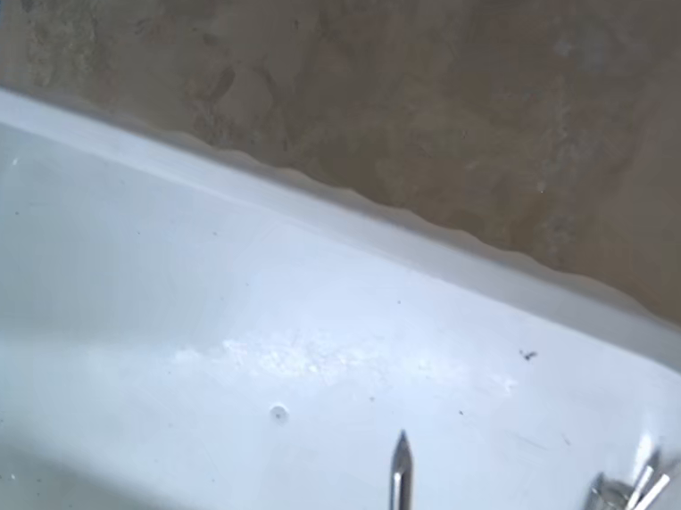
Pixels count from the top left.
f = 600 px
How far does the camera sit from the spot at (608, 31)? That's 7.3 inches.
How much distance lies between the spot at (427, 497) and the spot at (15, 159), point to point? Close to 6.4 inches.
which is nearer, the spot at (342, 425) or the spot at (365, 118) The spot at (342, 425) is closer to the camera.
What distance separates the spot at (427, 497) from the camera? 7.5 inches.
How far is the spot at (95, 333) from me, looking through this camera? I'd say 8.2 inches.
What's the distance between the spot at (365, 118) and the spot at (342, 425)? Roughly 4.5 inches.
